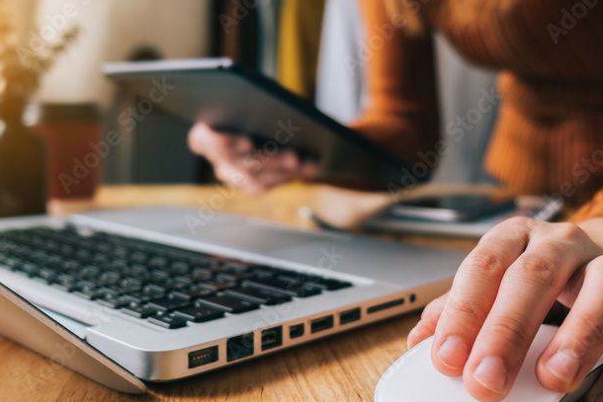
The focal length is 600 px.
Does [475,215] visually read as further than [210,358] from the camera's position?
Yes

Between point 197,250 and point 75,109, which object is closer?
point 197,250

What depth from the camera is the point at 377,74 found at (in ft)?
3.70

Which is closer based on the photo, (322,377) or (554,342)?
(554,342)

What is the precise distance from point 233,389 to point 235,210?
2.04 ft

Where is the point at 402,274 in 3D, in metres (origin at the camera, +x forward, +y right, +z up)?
(0.49, 0.08, -0.06)

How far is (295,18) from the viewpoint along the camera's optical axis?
1.86 metres

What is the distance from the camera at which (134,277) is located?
47 cm

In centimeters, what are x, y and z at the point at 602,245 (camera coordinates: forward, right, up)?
(43, 22, -3)

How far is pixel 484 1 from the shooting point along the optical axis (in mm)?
872

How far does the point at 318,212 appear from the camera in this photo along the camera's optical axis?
0.88m

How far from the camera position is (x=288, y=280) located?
446mm

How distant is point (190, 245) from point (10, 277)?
165mm

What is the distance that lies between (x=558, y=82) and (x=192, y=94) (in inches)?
25.8

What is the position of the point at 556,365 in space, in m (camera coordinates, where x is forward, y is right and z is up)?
(0.28, 0.12, -0.08)

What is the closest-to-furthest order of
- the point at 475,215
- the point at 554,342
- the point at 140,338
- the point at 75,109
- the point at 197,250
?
the point at 554,342 < the point at 140,338 < the point at 197,250 < the point at 475,215 < the point at 75,109

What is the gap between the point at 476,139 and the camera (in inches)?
64.2

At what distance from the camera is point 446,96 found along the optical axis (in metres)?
1.75

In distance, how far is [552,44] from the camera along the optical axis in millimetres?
910

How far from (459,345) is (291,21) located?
1695 mm

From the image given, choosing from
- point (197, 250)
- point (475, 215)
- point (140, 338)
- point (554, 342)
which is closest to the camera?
point (554, 342)

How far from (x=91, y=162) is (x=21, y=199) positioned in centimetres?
14

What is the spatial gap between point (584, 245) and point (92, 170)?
84 centimetres
